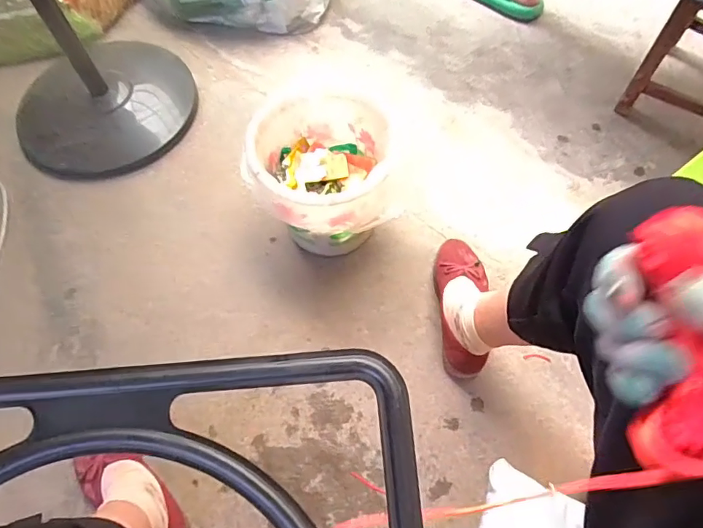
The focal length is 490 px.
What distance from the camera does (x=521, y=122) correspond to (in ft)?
3.468

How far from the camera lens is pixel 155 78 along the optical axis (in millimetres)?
1129

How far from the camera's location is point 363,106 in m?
0.806

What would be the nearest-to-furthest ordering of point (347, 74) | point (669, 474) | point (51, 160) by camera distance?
point (669, 474), point (51, 160), point (347, 74)

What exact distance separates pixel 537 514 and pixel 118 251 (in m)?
0.816

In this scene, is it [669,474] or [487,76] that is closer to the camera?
[669,474]

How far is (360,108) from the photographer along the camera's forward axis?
2.655 feet

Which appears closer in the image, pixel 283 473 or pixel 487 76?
pixel 283 473

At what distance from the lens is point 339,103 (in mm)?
823

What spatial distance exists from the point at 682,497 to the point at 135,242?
0.898 m

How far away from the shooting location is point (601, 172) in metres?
1.002

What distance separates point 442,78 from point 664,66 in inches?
19.73

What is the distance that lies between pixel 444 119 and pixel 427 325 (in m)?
0.490

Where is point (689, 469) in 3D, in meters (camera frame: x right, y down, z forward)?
(0.161, 0.098, 0.235)

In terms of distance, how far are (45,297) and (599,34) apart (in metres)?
1.305

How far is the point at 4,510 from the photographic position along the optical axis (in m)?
0.699

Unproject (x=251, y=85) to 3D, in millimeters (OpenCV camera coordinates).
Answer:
(-220, -392, 1088)

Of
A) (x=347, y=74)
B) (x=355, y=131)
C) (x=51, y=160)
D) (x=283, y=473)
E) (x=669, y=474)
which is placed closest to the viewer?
(x=669, y=474)

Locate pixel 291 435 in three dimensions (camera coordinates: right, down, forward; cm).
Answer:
(-9.3, 26.8, 77.2)

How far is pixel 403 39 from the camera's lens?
48.64 inches

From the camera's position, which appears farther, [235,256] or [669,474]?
[235,256]

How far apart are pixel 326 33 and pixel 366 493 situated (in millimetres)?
1028

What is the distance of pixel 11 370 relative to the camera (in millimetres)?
810
